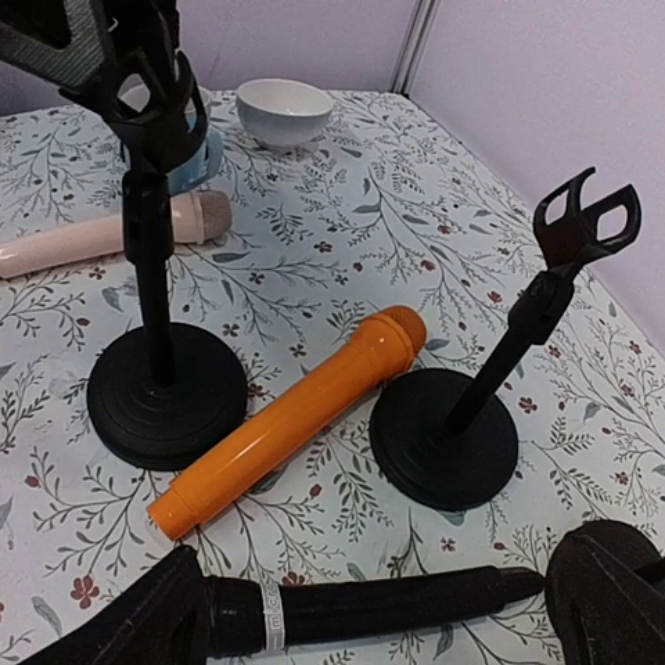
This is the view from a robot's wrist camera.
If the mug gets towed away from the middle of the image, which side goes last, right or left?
Right

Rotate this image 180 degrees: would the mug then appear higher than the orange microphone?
No

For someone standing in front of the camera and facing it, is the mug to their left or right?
Right

